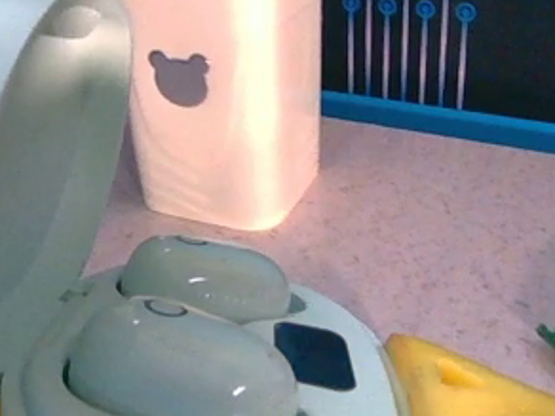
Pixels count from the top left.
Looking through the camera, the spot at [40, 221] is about 9 cm away.
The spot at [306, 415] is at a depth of 7 cm.
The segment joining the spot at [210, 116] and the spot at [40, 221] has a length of 42 cm.
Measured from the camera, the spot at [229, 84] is 48 cm away.
